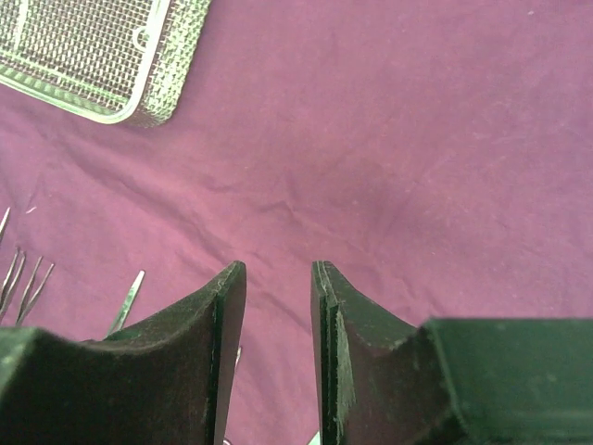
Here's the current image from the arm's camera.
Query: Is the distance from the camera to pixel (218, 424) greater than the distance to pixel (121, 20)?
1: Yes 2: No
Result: 2
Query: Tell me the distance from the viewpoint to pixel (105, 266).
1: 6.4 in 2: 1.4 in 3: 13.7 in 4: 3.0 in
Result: 3
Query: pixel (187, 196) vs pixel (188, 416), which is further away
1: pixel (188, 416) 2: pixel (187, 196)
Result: 2
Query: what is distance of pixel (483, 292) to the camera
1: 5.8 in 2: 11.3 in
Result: 2
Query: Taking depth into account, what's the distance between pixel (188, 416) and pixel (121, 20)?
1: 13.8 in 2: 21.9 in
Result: 1
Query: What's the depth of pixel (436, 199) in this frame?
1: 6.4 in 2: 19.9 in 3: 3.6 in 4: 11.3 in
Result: 4
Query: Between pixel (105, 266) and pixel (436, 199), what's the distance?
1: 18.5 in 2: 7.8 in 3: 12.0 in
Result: 3
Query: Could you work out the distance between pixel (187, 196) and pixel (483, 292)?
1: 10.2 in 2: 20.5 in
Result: 1
